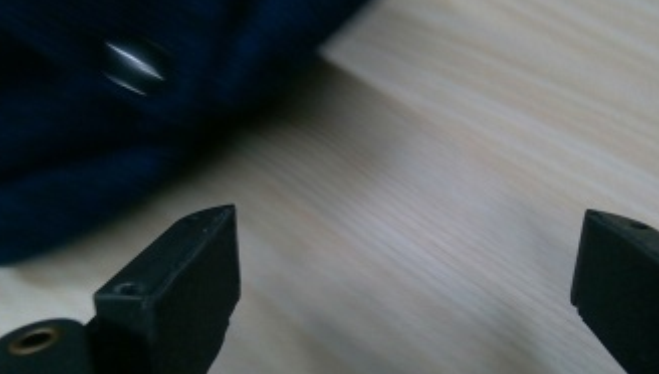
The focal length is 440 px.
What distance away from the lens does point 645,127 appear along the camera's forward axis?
0.13 metres

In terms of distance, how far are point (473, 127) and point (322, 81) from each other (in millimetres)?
54

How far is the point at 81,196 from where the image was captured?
0.410 feet

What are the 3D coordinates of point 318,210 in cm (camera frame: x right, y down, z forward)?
(-0.3, 0.7, 13.1)

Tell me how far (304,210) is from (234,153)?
0.102 ft

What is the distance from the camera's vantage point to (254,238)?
12.8cm

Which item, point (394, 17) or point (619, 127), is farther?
point (394, 17)

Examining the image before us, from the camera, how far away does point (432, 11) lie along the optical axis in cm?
16.6

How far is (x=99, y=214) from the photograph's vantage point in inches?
5.07

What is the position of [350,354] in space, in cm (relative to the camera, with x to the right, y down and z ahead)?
(0.6, 4.3, 11.1)

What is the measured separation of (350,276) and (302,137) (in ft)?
0.16

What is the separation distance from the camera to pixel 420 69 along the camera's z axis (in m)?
0.15

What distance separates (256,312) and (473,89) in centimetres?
10.0

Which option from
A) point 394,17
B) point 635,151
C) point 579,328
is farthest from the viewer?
point 394,17

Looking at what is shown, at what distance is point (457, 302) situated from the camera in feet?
0.38

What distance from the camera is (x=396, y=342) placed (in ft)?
0.37

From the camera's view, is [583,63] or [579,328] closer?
[579,328]
